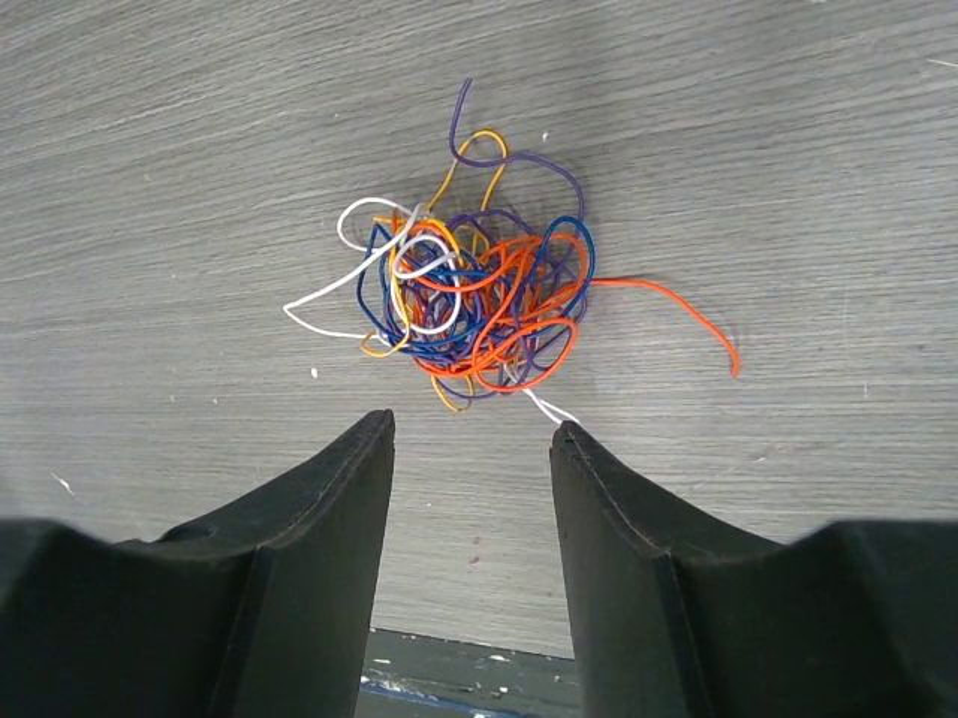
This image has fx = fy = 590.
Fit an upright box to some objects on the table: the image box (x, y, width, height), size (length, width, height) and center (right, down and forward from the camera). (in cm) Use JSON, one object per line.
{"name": "tangled colorful string", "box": [283, 81, 456, 342], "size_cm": [15.8, 12.9, 5.6], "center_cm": [-0.1, -1.1, 24.2]}

